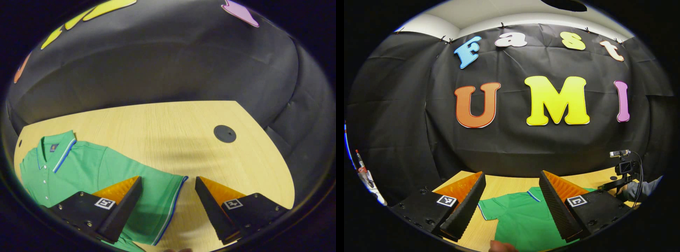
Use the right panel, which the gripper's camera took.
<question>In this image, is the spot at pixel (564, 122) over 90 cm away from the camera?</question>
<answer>no</answer>
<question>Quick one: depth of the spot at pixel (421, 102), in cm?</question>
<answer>63.3</answer>
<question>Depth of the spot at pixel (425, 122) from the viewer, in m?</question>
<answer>0.657</answer>
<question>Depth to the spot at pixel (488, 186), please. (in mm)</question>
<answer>486</answer>
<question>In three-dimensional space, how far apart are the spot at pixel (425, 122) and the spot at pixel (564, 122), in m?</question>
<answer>0.927</answer>
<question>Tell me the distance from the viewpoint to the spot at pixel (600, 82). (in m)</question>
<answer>0.483</answer>
